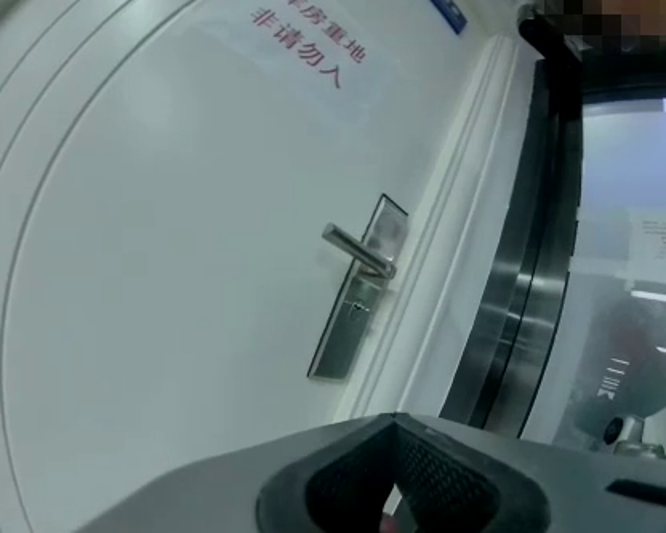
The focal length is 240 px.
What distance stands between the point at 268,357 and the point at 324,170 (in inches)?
11.26

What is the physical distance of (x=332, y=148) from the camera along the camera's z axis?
1.205 feet

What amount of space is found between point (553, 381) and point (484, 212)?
477 mm

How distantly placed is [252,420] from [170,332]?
172 millimetres

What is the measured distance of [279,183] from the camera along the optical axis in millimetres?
335

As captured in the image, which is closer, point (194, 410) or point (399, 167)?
point (194, 410)

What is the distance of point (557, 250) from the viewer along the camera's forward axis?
0.519 meters

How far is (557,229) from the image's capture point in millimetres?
541

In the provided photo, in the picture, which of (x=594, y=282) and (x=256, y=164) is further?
(x=594, y=282)

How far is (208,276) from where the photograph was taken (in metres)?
0.299

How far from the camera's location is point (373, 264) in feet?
1.124

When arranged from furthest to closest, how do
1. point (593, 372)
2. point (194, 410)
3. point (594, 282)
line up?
point (594, 282) → point (593, 372) → point (194, 410)

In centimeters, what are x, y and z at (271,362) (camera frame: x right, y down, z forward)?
(-9.3, 13.6, 33.5)

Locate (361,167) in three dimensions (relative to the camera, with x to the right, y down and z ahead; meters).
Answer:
(0.042, -0.165, 0.392)

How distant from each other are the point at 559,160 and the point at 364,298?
2.926 feet

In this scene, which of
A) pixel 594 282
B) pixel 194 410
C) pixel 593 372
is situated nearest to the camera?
pixel 194 410

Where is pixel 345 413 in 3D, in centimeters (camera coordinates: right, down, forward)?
(1.2, 25.1, 36.9)

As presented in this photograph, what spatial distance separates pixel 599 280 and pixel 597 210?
24.7 cm

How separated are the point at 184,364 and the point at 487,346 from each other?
61.1 centimetres

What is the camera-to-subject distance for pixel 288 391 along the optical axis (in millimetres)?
347

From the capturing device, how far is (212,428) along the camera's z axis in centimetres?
29.2

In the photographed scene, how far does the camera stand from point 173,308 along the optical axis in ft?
0.916

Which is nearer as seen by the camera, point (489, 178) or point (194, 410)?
point (194, 410)
